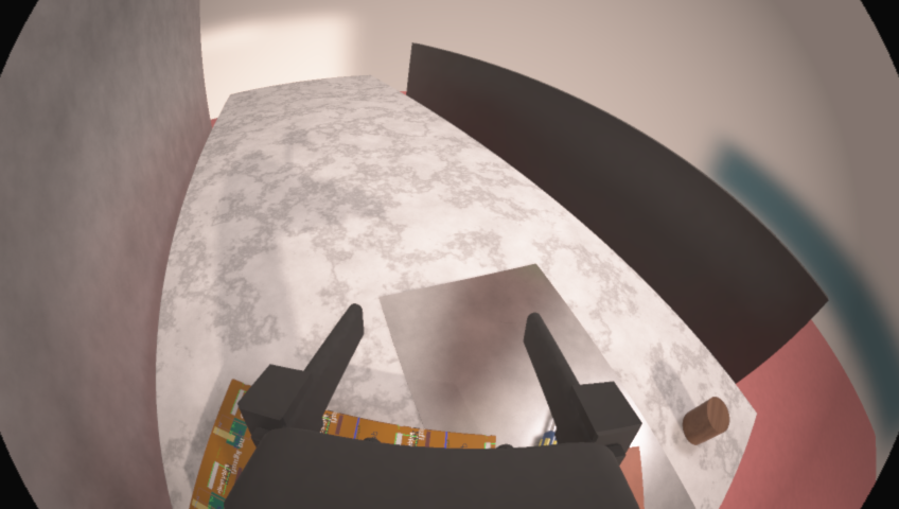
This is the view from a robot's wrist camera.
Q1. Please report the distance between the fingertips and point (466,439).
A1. About 117 millimeters.

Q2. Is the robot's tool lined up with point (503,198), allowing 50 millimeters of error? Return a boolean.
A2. False

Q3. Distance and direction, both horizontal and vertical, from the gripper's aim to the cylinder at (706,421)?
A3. Right: 297 millimeters, then down: 159 millimeters.

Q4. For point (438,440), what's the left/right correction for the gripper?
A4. Left: 6 millimeters.

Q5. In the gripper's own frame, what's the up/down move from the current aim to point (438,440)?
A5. Down: 112 millimeters.

